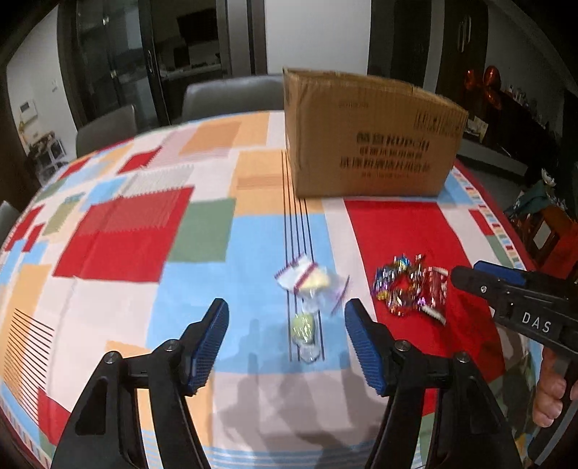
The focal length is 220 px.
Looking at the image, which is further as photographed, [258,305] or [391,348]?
[258,305]

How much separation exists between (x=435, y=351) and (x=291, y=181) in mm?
280

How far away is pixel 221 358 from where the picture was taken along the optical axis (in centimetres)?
16.2

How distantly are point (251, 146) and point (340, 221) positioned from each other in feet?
0.818

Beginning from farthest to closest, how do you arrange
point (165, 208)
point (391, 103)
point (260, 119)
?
1. point (260, 119)
2. point (165, 208)
3. point (391, 103)

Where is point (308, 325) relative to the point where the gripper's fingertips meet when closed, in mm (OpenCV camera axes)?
(18, 31, 41)

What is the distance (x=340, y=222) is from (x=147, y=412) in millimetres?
287

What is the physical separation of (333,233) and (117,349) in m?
0.268

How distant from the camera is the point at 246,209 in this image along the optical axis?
0.277 m

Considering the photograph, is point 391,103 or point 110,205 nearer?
point 391,103

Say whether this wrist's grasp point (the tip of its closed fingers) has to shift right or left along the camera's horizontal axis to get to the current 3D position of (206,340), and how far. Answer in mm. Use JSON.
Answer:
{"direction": "left", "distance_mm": 33}

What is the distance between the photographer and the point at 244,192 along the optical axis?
0.299 metres

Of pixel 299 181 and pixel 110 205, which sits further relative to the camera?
pixel 110 205

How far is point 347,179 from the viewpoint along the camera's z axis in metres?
0.261

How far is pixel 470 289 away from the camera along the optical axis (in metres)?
0.123

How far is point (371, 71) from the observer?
8.030 feet

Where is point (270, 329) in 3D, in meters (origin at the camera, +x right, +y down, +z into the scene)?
(-0.014, 0.072, 0.180)

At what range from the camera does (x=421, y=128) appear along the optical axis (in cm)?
19.9

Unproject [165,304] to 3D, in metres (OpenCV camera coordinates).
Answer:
(-0.120, 0.059, 0.192)

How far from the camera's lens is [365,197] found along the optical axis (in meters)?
0.288

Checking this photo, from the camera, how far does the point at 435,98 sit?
0.230 m

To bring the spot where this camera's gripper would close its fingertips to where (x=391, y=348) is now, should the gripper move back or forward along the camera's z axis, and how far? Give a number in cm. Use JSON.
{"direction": "back", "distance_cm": 5.6}

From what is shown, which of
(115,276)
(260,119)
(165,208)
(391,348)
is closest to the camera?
(391,348)

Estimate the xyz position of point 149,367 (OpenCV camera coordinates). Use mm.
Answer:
(-49, 44, 60)

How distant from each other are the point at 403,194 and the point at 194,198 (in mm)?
302

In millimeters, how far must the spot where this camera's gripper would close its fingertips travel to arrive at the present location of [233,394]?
93

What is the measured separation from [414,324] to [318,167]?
19.7 centimetres
